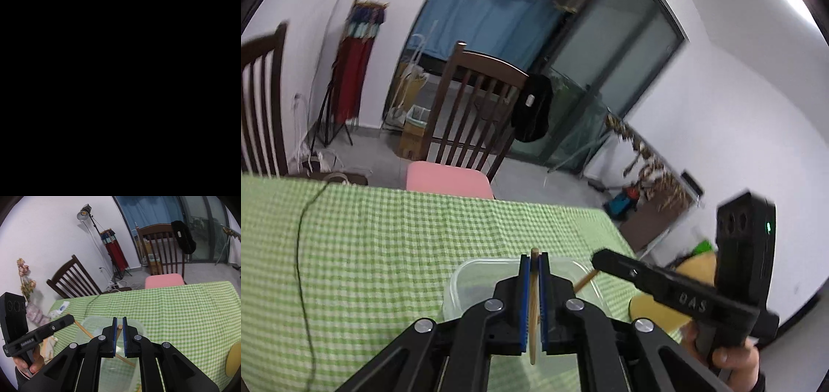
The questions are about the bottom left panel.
1. Say the depth of the point at (168,309).
30.7 cm.
2. Depth reading at the point at (194,313)?
24.4 cm.
3. What's the z-distance of the point at (47,308) from the camera?
67.4 cm.
4. Give me the range from the camera to the point at (141,224).
197.1 cm.
5. How far is the point at (112,252) from me, looking through this camera?
132.2 cm.
